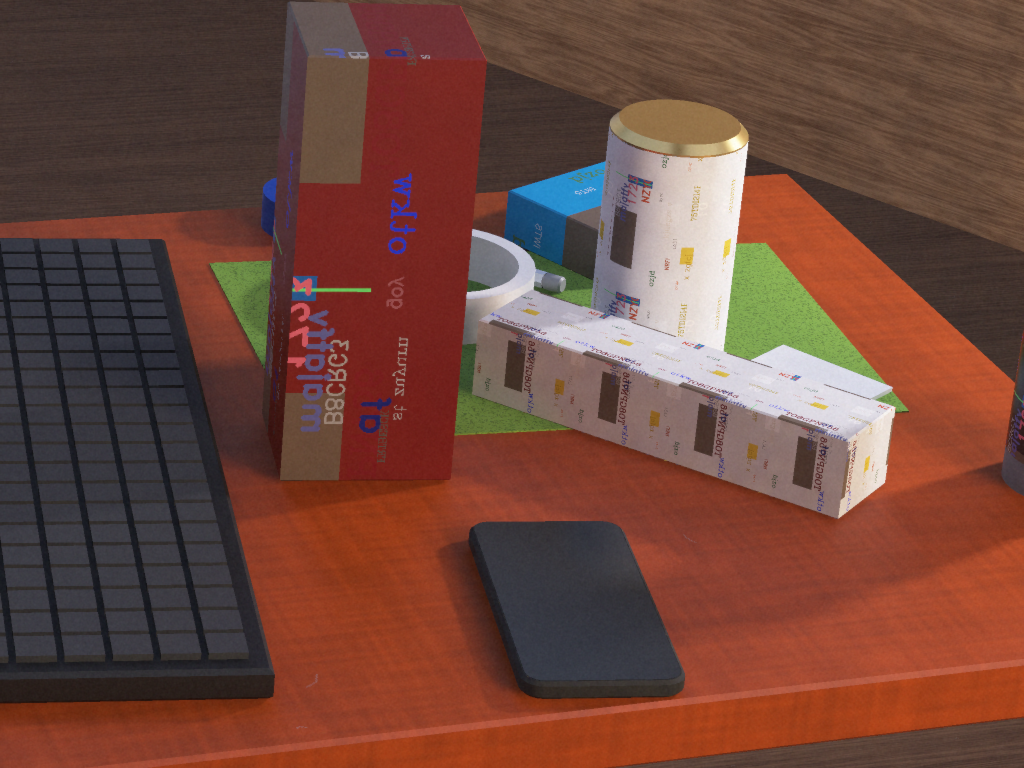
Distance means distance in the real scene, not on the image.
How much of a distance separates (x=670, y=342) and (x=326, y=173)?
0.216 metres

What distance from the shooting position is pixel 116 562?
1554mm

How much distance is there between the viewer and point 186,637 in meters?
1.502

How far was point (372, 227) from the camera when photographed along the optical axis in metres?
1.624

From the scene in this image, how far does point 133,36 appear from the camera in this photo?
478.9cm

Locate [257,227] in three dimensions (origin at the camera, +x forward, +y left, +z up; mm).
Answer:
(1931, 131, 80)

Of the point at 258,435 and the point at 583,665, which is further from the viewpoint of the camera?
the point at 258,435

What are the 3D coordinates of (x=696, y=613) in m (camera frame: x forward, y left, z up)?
(1.592, -0.078, -0.097)

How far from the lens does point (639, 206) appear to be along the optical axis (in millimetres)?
1762

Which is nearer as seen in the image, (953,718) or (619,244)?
(953,718)

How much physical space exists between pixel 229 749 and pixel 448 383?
0.262 m

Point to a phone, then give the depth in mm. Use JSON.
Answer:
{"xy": [574, 610], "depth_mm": 1568}

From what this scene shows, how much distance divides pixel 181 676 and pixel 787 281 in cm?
54.4

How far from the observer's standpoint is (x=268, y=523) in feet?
5.360

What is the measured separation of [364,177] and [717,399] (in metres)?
0.200

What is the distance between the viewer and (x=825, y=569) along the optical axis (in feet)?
5.377

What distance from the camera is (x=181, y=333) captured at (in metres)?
1.772

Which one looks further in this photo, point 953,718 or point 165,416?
point 165,416
